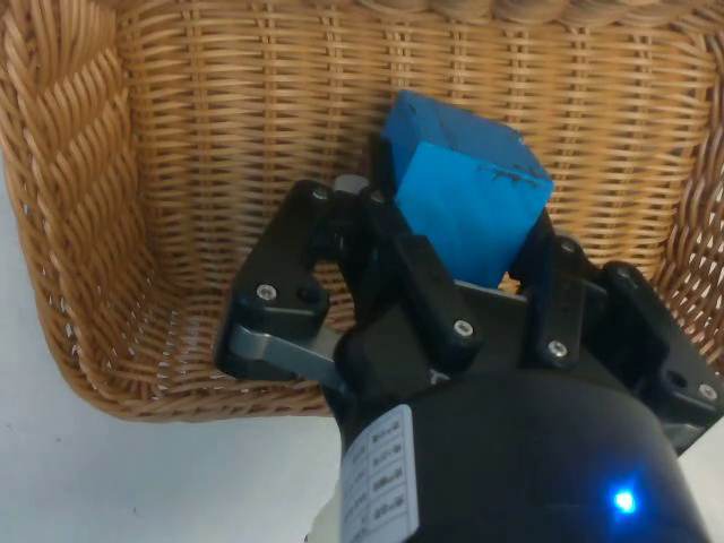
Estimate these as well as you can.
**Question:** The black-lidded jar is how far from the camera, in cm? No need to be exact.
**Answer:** I don't see the black-lidded jar anywhere in the frame.

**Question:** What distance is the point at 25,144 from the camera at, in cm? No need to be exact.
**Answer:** Close to 22 centimetres.

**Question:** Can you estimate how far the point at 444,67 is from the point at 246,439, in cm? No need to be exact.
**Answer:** approx 23 centimetres

